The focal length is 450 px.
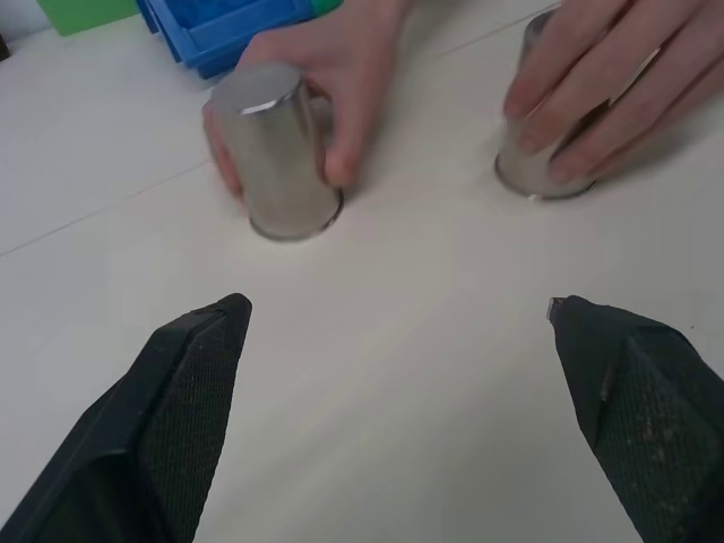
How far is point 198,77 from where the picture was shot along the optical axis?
0.407 meters

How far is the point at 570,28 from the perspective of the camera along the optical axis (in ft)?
0.622

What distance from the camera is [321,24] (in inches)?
10.24

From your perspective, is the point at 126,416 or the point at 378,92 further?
the point at 378,92

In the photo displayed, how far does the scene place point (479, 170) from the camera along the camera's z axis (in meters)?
0.277

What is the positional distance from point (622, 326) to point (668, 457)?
21mm

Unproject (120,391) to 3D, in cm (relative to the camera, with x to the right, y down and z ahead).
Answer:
(-3.5, 1.7, 6.3)

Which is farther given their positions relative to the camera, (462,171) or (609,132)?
(462,171)

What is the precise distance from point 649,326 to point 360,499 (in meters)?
0.134

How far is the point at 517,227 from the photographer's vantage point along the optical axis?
0.802 ft

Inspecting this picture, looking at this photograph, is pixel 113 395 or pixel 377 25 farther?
pixel 377 25

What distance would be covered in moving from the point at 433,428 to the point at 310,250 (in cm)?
12.4

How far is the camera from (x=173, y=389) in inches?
2.56

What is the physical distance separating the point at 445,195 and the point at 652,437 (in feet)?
0.704

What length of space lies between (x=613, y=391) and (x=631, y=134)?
0.596ft

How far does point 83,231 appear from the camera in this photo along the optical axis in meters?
0.303

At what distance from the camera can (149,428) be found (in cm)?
5.9

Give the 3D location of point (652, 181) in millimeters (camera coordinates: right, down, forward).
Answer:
(163, -52, 248)

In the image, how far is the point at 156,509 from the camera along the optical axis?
6.0cm

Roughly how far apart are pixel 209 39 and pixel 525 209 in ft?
0.976

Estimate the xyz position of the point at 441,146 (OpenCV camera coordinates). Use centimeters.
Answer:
(5.3, -8.4, 29.6)

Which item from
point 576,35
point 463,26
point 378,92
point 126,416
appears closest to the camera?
point 126,416

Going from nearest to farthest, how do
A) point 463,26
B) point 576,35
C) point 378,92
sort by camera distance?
point 576,35, point 378,92, point 463,26
